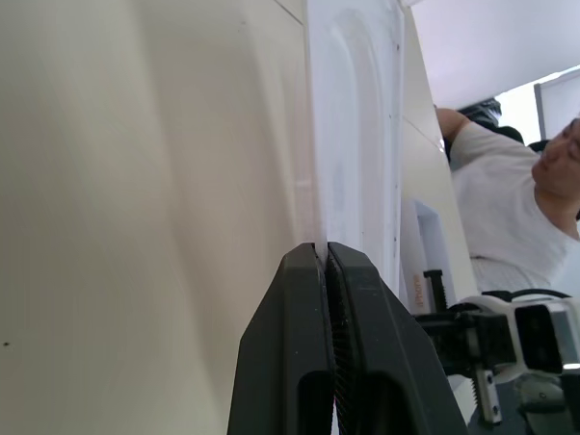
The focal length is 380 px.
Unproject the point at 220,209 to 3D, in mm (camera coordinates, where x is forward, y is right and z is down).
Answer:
(178, -33, -4)

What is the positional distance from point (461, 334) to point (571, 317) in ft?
0.226

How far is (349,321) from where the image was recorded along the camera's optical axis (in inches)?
2.58

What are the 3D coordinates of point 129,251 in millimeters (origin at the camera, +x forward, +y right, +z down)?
(133, -57, 12)

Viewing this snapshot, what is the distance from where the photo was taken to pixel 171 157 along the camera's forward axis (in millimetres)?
160

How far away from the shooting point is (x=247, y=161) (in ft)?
0.668

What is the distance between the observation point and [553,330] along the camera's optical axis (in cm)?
23.3

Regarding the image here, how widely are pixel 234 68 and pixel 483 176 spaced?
2.898 feet

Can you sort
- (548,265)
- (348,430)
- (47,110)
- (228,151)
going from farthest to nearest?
(548,265) → (228,151) → (47,110) → (348,430)

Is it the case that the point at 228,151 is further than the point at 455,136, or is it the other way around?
the point at 455,136

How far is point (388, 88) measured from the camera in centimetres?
16.0

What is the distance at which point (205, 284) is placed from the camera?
0.160 metres

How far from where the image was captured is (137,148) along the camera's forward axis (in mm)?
146

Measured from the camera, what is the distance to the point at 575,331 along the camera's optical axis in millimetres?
229

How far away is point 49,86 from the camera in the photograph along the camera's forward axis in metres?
0.122

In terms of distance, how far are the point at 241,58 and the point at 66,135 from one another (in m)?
0.127

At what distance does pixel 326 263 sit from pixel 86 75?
11.2cm

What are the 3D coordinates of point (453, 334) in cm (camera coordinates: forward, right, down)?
(27.6, 11.9, 8.6)

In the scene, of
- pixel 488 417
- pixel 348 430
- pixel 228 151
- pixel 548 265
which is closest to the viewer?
pixel 348 430

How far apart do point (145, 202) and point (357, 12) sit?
10.6cm

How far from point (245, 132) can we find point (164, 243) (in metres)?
0.088

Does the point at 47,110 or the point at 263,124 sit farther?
the point at 263,124

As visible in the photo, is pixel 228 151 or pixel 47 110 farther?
pixel 228 151
